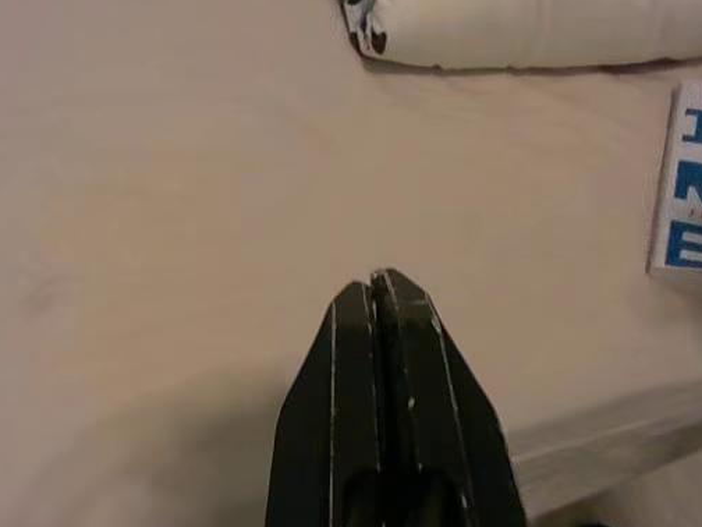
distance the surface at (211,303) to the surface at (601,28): 0.346 m
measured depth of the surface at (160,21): 0.440 m
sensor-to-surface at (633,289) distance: 0.374 m
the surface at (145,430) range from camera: 0.301 m
